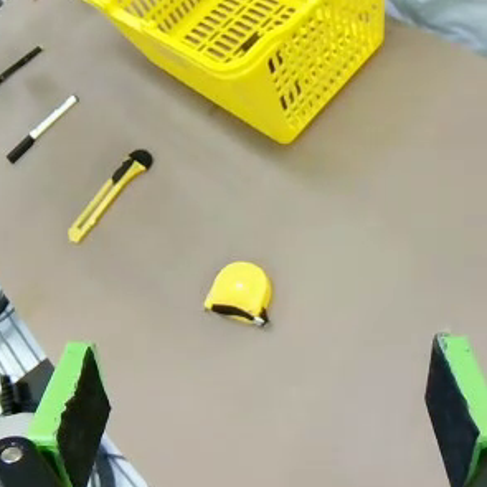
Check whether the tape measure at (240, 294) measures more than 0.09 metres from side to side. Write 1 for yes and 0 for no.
0
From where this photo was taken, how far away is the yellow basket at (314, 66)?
The distance between the lens and the yellow basket at (314, 66) is 61.7 centimetres.
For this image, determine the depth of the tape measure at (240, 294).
Looking through the camera, the tape measure at (240, 294) is about 58.5 centimetres away.
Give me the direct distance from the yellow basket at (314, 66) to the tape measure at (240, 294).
Between the yellow basket at (314, 66) and the tape measure at (240, 294), the distance is 24.4 centimetres.
